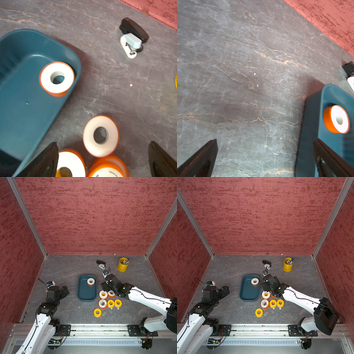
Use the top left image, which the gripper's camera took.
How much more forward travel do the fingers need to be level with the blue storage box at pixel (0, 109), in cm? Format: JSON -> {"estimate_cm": 11.0}
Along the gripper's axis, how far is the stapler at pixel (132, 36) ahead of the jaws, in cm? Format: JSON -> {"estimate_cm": 25.9}
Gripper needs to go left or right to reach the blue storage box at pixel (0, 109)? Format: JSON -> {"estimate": "left"}
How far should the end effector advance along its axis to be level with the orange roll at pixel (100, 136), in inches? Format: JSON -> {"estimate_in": 4.1}
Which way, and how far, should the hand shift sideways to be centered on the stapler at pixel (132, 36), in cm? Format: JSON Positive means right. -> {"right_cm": 8.3}
